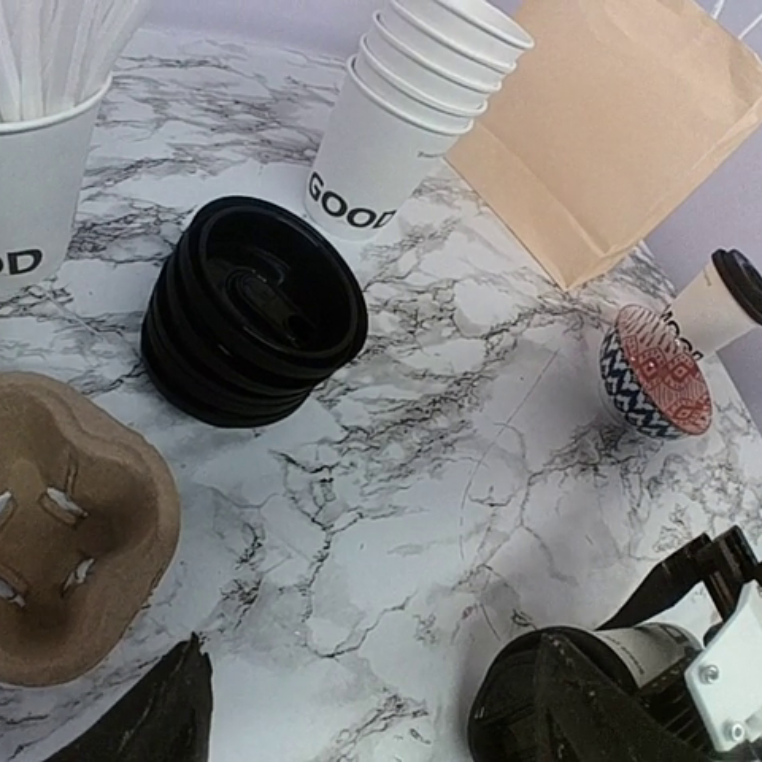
Dragging the brown bag located at x=637, y=94 to the right in the image: toward the centre or away from the centre? away from the centre
If a printed copy of the photo were rotated by 180 degrees once, where would the brown bag located at x=637, y=94 be, right or left? left
